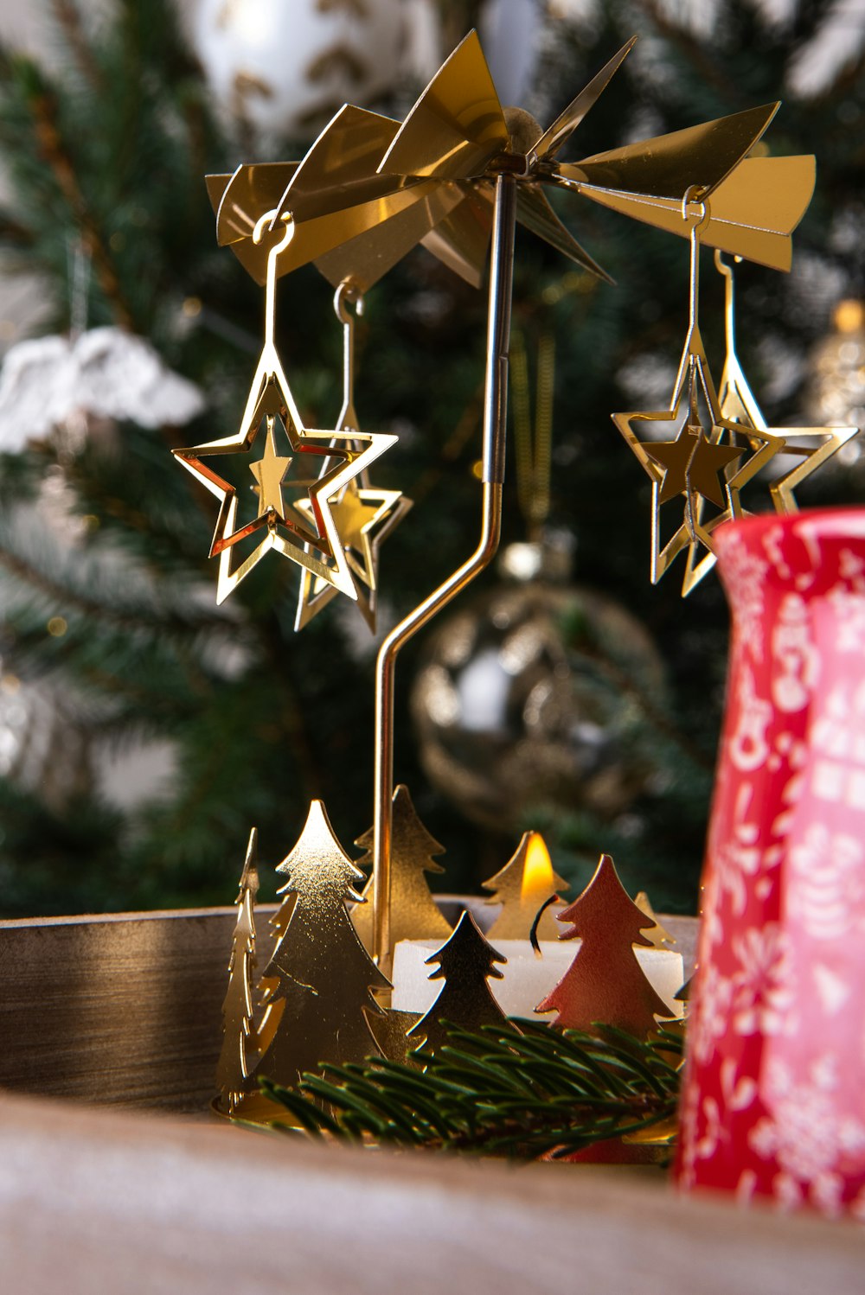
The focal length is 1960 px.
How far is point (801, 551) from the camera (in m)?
0.18
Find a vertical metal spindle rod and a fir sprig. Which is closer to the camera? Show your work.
Vertical metal spindle rod: at (477, 557), depth ≈ 25.7 cm
Fir sprig: at (495, 1091), depth ≈ 21.6 cm
Depths: 21.6 < 25.7
Closer: fir sprig
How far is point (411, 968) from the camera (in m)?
0.26
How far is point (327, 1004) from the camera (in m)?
0.24
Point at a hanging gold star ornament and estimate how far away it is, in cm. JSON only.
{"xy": [695, 442], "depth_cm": 25.7}
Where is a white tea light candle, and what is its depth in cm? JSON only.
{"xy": [523, 975], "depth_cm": 25.9}
